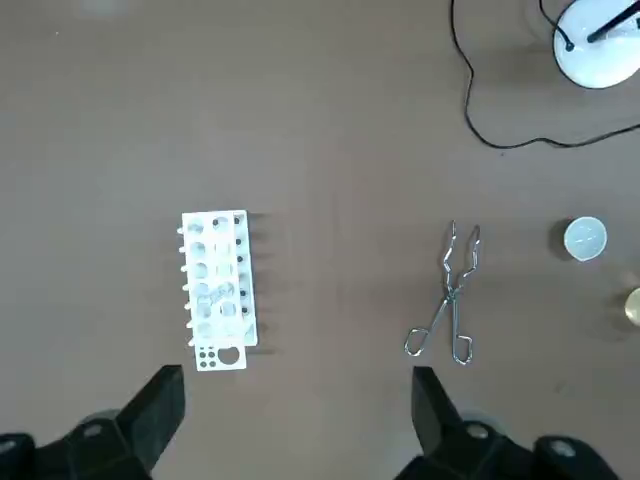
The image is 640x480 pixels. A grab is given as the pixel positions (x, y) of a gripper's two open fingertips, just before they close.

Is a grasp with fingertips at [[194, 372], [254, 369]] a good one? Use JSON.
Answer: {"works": false, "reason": "slips"}

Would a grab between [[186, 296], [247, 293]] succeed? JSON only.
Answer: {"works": true}

